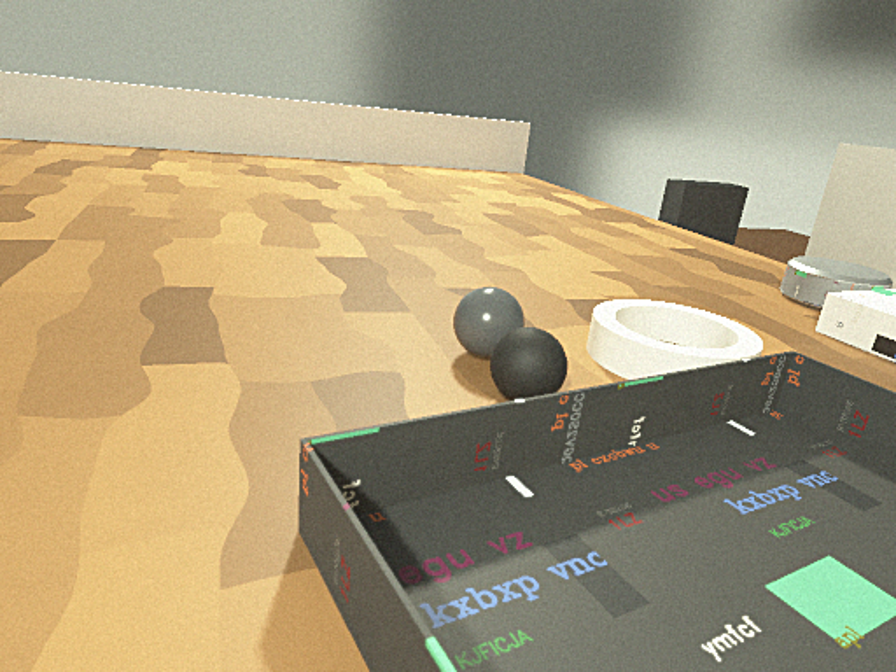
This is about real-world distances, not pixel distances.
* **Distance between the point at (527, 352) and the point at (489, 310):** 5.7 cm
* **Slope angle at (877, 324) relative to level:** 90 deg
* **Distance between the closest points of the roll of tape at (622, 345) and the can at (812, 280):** 18.9 cm
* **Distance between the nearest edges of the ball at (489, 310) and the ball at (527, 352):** 1.8 cm
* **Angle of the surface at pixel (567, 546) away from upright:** 90 deg
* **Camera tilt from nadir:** 69 deg
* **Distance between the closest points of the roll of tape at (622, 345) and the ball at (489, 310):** 4.9 cm
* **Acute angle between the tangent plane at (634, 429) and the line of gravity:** 0 deg
